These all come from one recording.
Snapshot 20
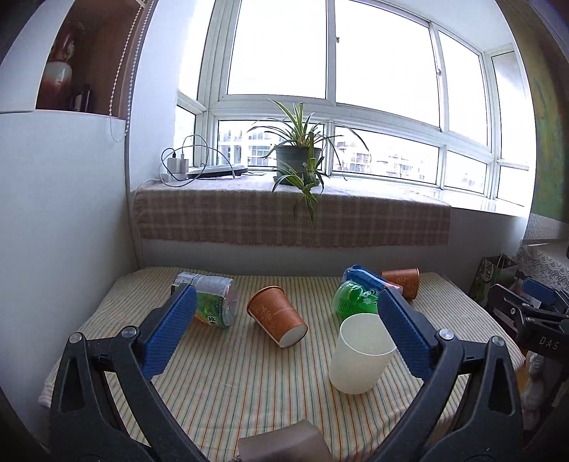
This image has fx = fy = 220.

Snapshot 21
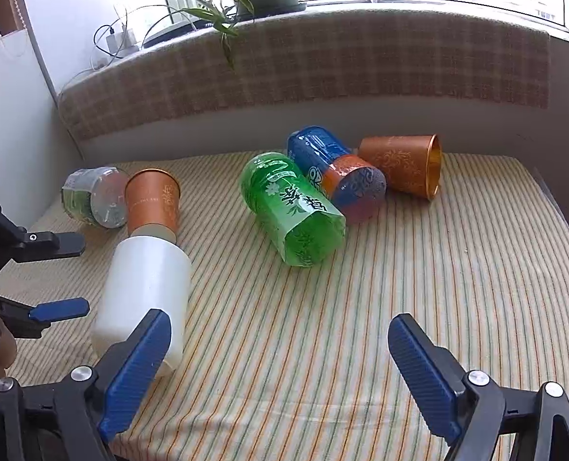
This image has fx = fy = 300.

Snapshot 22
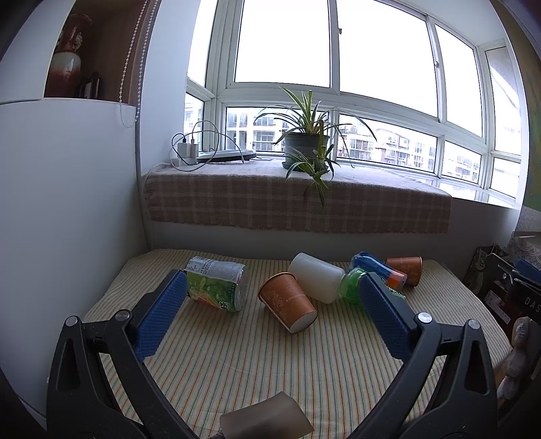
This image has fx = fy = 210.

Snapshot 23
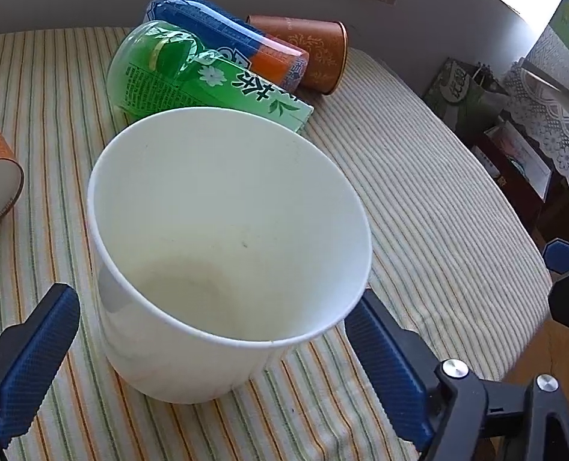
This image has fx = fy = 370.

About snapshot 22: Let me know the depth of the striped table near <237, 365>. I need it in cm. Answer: 22.6 cm.
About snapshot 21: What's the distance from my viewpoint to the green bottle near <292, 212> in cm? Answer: 24.4 cm.
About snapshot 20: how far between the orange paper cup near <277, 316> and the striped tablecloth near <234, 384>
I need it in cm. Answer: 11.7 cm.
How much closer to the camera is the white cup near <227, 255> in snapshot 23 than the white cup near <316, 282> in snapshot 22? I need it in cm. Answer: 19.3 cm.
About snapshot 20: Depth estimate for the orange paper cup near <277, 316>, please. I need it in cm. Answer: 29.7 cm.
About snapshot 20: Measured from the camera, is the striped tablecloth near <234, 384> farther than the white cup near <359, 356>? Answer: Yes.
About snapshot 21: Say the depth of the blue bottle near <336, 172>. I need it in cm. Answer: 26.9 cm.
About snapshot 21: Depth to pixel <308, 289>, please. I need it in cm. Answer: 25.4 cm.
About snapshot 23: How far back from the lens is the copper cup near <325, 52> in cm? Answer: 28.6 cm.
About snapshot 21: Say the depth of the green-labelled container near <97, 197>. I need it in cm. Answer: 32.7 cm.
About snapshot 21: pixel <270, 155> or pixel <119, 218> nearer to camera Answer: Pixel <270, 155>.
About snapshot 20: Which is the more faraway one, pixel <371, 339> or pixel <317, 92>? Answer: Pixel <317, 92>.
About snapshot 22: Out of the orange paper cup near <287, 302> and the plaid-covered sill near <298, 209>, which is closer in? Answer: The orange paper cup.
